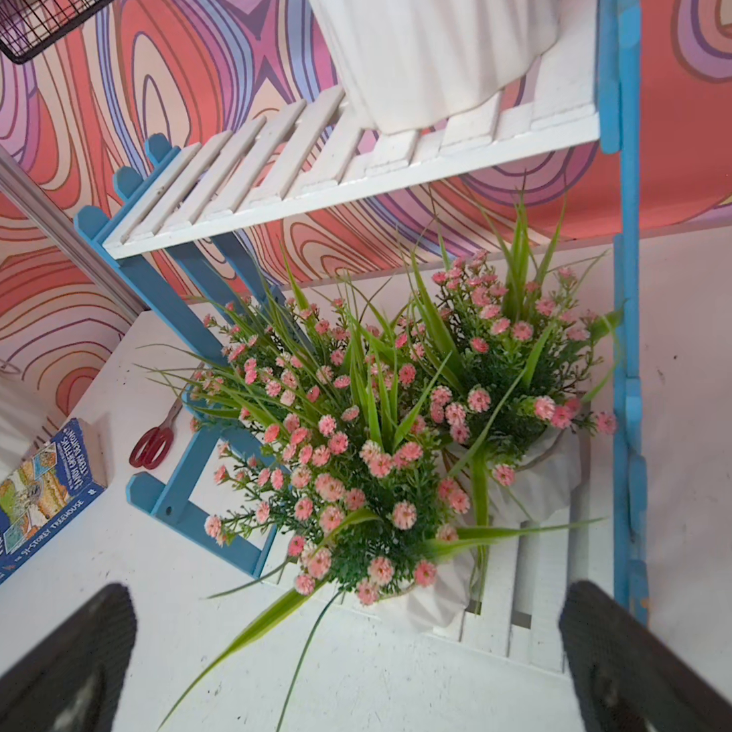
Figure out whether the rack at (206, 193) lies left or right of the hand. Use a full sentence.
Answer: From the hand's current position, the rack at (206, 193) is to the left.
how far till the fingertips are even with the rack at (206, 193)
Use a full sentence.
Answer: The fingertips would draw even with the rack at (206, 193) after a forward move of 7.9 in.
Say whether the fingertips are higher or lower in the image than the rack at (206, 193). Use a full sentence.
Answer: In the image, the fingertips appear lower than the rack at (206, 193).
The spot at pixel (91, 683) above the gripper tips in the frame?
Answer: No.
